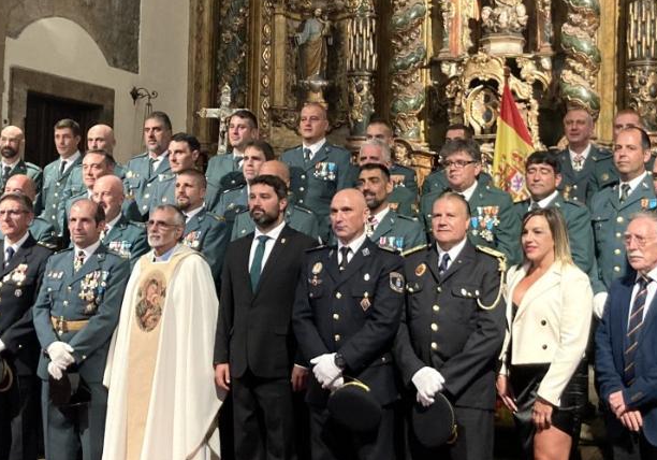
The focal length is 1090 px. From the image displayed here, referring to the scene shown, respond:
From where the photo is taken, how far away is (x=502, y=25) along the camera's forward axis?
11669 millimetres

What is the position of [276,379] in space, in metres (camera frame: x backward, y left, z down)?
(-5.13, 0.24, 0.69)

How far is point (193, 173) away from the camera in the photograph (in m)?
5.90

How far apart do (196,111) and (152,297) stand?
7.63 metres

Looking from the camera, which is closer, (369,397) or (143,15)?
(369,397)

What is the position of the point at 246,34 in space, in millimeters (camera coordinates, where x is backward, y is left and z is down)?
(-12959, 980, -2327)

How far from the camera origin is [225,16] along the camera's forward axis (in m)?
12.9

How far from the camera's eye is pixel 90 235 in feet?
18.5

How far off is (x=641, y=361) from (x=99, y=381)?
2662mm

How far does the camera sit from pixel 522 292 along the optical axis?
4.77 metres

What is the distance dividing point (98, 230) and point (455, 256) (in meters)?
1.97

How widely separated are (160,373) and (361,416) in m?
1.18

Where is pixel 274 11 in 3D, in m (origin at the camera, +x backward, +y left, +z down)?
(-13.06, 0.65, -2.63)

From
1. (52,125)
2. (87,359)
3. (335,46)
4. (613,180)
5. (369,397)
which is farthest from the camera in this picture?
(335,46)

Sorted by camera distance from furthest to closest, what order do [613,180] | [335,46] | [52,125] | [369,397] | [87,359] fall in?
[335,46], [52,125], [613,180], [87,359], [369,397]

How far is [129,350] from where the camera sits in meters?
5.44

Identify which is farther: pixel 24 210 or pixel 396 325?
pixel 24 210

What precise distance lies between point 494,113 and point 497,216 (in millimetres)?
5766

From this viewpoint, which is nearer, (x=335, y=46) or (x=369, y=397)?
(x=369, y=397)

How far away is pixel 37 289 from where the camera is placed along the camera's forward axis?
18.9 feet

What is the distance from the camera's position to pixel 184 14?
1298cm

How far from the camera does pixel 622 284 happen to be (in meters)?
4.54

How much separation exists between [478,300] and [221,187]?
107 inches
